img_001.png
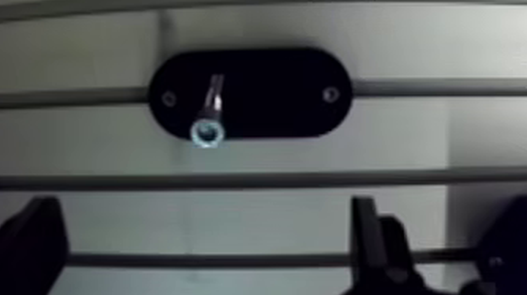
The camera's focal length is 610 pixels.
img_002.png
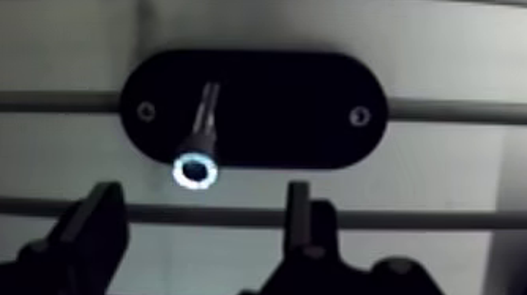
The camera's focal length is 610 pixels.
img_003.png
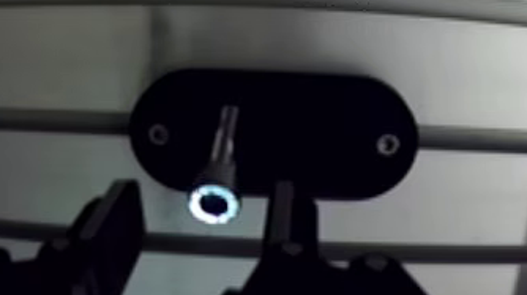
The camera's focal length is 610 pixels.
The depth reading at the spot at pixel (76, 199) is 23.9 centimeters.
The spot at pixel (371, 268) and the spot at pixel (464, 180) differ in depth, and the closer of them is the spot at pixel (371, 268).
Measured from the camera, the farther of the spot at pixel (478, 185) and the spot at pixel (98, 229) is the spot at pixel (478, 185).
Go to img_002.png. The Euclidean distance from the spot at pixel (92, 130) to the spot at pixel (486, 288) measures 19.1 centimeters.
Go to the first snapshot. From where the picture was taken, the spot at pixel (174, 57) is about 30.5 centimeters away.
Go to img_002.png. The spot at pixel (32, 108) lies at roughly 24.9 centimeters from the camera.
